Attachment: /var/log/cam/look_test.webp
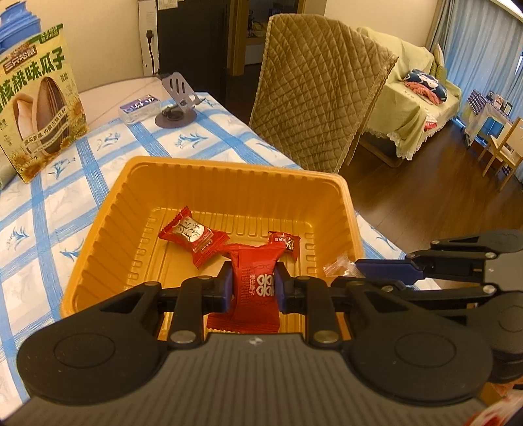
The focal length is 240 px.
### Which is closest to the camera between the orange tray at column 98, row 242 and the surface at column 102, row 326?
The surface at column 102, row 326

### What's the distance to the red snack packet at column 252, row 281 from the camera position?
13.3 centimeters

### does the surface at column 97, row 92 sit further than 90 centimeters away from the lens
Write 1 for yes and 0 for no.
0

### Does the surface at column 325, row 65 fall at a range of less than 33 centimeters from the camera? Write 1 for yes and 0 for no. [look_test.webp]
0

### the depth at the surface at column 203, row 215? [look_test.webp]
30.9 centimeters

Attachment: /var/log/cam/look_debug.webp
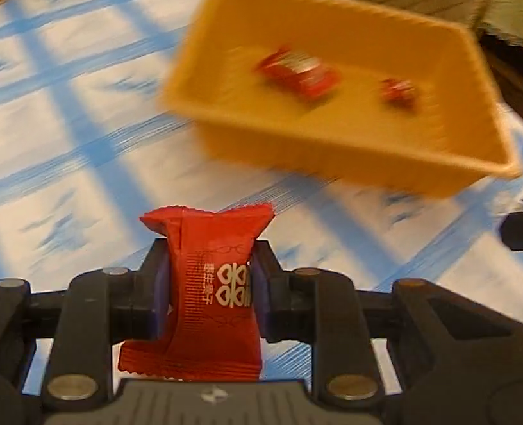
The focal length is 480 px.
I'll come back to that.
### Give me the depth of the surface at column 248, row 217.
14.9 centimeters

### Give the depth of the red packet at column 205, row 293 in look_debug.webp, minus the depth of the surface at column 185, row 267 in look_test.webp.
-12.5 centimeters

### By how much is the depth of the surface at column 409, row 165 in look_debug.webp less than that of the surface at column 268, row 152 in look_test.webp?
6.5 centimeters

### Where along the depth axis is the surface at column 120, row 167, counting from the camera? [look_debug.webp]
35.5 centimeters

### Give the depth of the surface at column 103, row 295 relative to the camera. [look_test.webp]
19.5 centimeters

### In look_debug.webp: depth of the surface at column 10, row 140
35.3 centimeters

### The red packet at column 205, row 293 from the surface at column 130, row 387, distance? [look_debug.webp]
7.1 centimeters

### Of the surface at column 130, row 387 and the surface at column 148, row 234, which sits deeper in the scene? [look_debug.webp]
The surface at column 148, row 234

